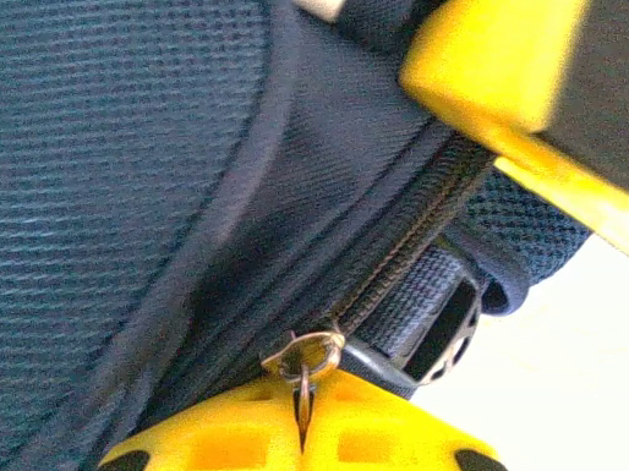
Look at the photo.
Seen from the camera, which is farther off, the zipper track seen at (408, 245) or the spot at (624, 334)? the spot at (624, 334)
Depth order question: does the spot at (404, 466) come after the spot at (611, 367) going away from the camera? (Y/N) N
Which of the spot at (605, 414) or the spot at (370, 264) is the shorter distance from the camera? the spot at (370, 264)
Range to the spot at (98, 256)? 62 millimeters
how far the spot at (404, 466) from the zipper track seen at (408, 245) 42 millimeters
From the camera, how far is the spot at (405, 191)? 90 millimeters
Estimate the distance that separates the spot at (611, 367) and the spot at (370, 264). 182 millimeters
